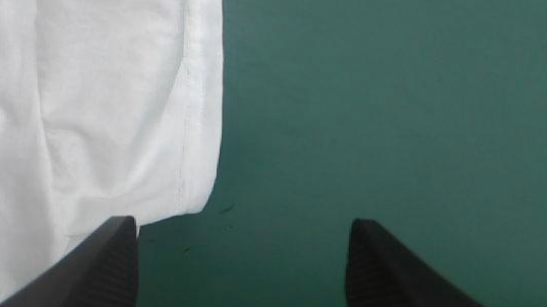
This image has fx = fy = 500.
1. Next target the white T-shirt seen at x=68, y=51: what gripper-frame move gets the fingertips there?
Left by 8.6 cm, up by 1.7 cm and forward by 14.5 cm
